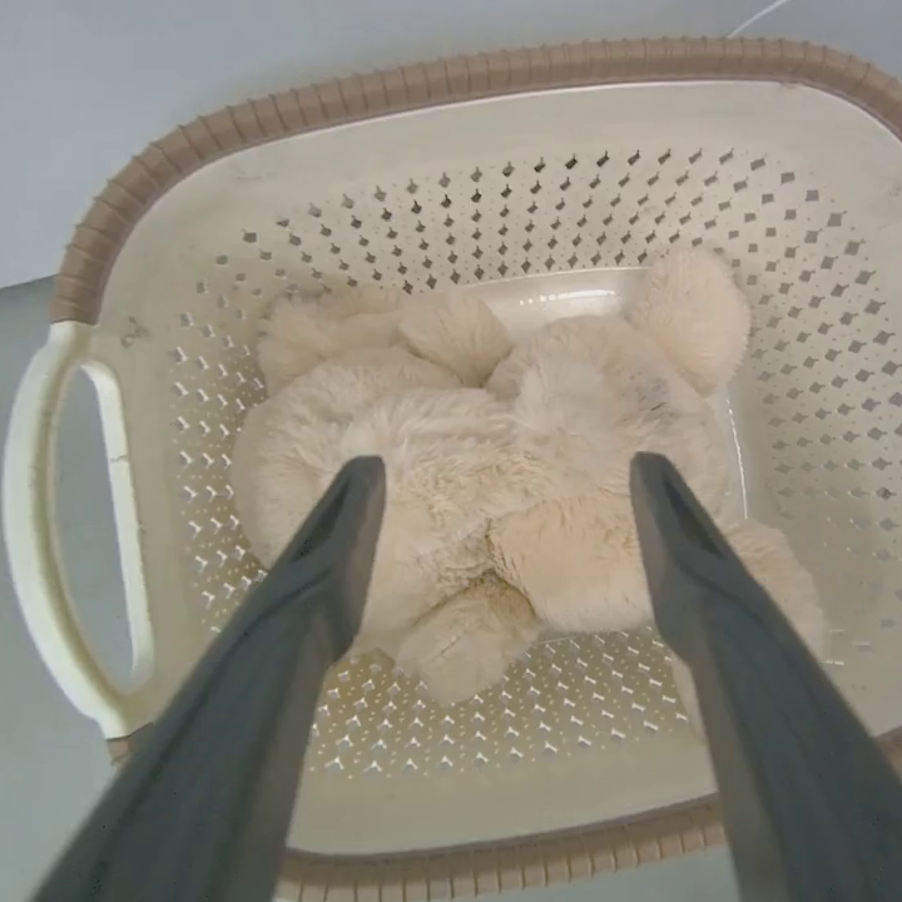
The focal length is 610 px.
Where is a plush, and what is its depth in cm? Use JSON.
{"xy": [509, 424], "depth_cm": 19.2}
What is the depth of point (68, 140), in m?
0.207
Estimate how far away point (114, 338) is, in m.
0.195
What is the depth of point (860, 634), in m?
0.232
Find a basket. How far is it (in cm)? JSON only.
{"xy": [502, 173], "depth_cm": 24.1}
